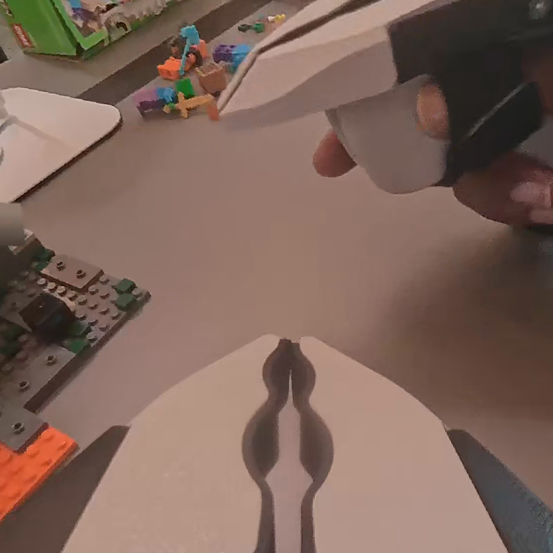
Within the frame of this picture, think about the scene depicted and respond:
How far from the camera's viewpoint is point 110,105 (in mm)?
453

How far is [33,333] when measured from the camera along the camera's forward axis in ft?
0.866

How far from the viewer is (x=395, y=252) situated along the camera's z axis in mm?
265

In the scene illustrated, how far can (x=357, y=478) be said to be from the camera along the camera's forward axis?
79mm

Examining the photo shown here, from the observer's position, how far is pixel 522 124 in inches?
6.92
